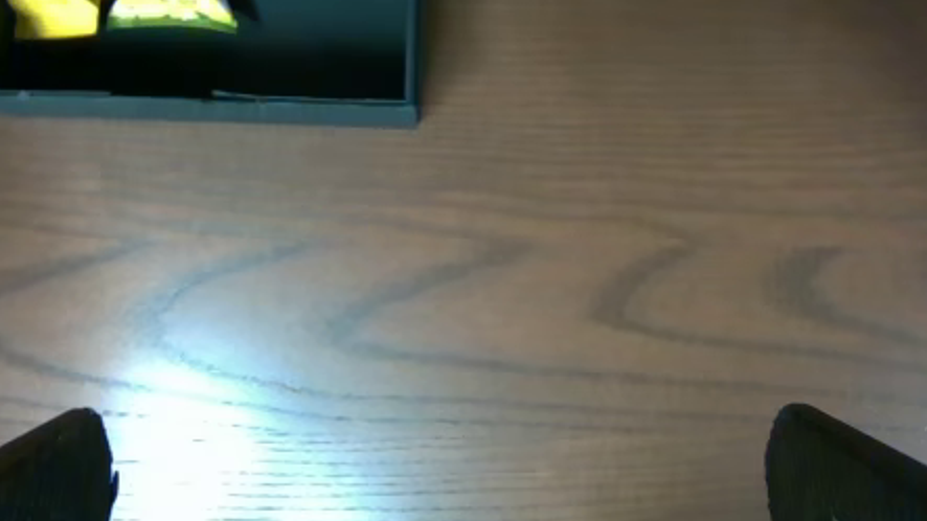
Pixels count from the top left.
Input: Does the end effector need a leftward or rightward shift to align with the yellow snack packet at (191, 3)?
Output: left
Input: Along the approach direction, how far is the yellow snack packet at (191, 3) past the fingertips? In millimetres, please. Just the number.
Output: 248
